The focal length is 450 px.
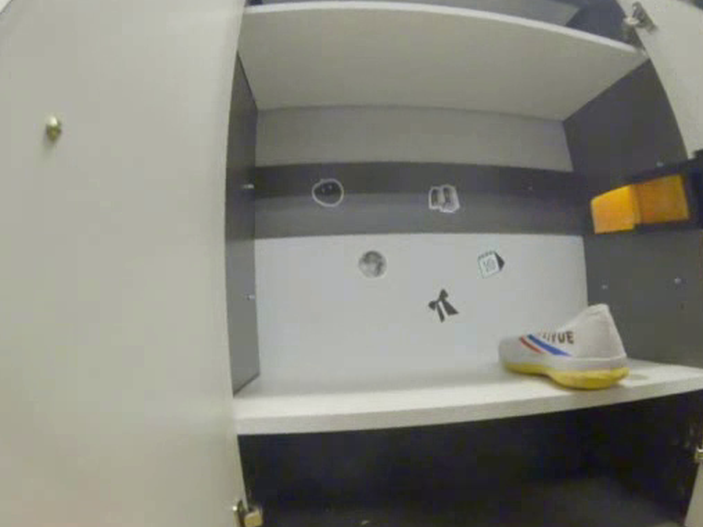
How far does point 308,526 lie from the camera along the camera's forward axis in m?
0.42

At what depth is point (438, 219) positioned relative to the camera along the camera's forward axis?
592 millimetres

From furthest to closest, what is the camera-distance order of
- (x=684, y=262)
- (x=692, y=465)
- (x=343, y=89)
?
(x=343, y=89), (x=684, y=262), (x=692, y=465)

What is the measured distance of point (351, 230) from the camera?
581mm

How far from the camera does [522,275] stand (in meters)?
0.59

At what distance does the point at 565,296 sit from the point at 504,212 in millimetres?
165

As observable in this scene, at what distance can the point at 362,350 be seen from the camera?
1.869ft

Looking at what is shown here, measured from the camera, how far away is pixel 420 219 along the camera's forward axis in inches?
23.21

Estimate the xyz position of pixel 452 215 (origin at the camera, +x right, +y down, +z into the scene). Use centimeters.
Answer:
(13.7, -7.7, 59.4)

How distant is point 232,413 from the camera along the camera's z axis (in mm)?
315

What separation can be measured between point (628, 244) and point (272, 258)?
1.581 feet

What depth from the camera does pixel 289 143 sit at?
0.59m

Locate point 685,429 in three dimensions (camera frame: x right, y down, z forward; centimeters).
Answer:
(36.9, 18.7, 35.2)

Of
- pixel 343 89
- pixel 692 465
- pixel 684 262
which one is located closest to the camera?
pixel 692 465

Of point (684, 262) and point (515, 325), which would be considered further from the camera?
point (515, 325)

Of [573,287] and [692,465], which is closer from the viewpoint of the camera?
[692,465]

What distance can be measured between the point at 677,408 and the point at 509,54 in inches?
20.16

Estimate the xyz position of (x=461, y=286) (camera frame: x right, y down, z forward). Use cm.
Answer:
(14.8, 3.3, 58.5)

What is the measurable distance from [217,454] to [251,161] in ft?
1.34

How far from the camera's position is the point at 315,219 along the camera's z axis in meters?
0.58

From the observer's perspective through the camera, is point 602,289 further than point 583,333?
Yes

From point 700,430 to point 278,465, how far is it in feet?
1.73

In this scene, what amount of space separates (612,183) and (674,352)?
0.933 ft
